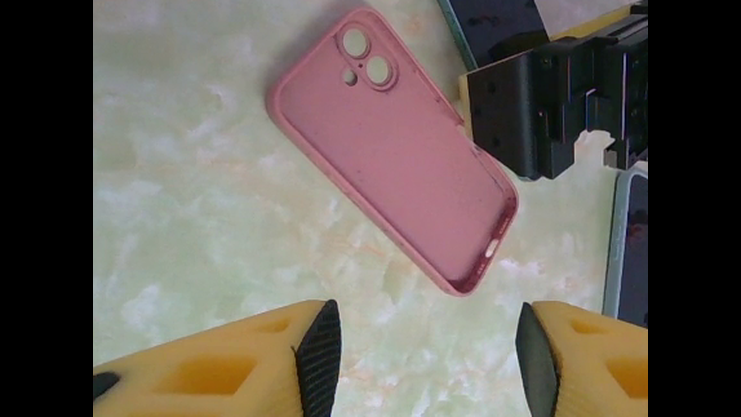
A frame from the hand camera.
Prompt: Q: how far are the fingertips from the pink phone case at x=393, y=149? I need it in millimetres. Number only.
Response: 163

